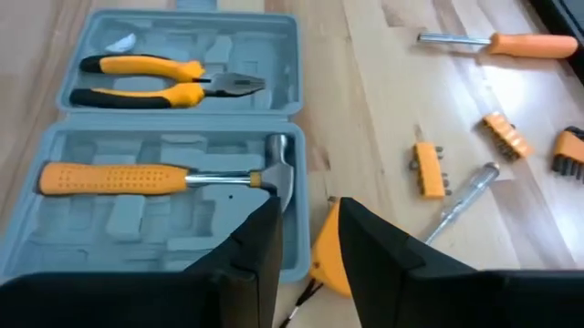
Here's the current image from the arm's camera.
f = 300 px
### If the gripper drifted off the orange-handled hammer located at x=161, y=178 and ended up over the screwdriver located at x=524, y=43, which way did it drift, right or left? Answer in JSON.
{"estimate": "right"}

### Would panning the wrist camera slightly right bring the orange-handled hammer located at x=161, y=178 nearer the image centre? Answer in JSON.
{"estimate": "no"}

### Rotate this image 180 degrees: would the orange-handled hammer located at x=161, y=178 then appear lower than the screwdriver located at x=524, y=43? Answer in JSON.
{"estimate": "no"}

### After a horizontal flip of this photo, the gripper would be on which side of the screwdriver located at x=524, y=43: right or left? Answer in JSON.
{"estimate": "right"}

